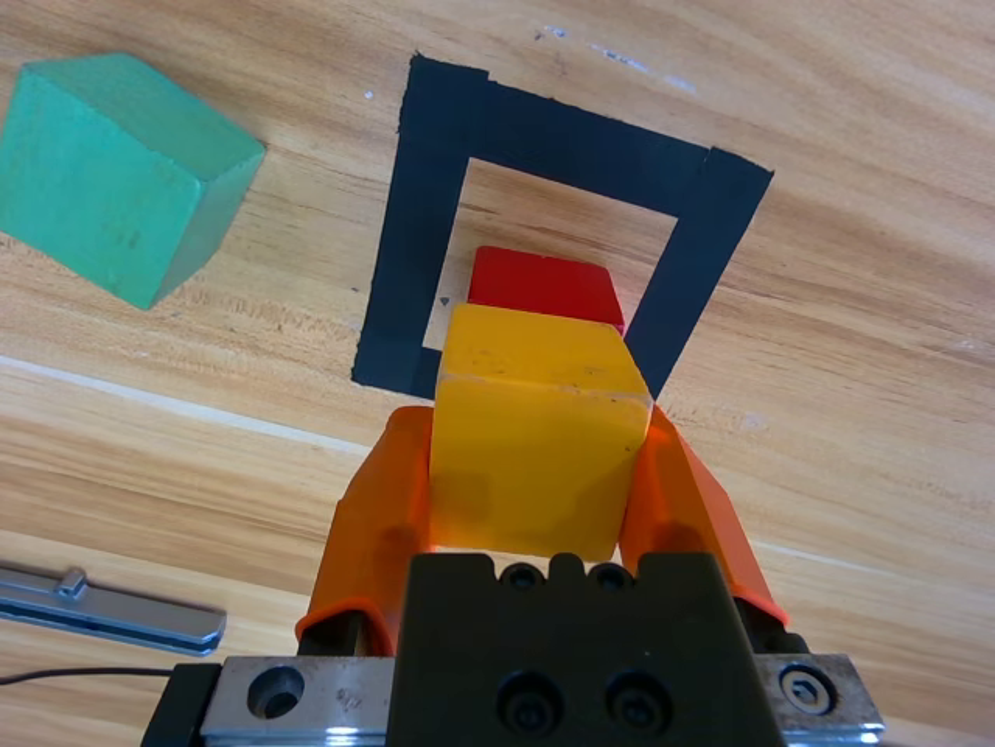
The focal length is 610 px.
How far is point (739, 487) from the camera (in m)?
0.23
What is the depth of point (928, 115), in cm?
15.8
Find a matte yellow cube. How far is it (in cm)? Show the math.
Position in the image: (544, 403)
Edge pixels: (434, 421), (638, 450)
Span in the image = √((638 − 434)² + (450 − 421)²) = 206 px
Real span ≈ 4.1 cm
Distance from the camera = focal length × real span / span in the image = 610 × 4.1 / 206 = 12.1 cm
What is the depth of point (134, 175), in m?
0.13
